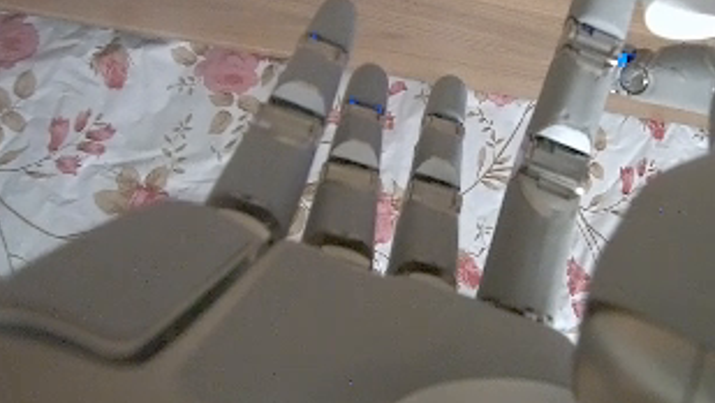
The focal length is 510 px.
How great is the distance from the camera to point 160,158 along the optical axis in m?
0.563

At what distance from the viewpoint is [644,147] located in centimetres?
54.1

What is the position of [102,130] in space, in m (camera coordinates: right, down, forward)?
(-0.237, -0.067, 0.566)

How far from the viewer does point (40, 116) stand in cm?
56.8

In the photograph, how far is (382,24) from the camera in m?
0.446

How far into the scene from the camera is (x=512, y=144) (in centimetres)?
54.7

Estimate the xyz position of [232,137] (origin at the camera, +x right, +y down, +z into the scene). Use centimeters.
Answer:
(-12.0, -6.2, 56.5)

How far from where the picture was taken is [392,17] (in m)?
0.431

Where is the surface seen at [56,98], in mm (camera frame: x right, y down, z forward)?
(-279, -95, 570)

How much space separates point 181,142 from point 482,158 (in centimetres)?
30.6

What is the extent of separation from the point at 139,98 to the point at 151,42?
0.177ft

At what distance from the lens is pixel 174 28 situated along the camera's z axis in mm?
534

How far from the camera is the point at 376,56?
51.0cm

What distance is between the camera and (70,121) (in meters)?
0.567
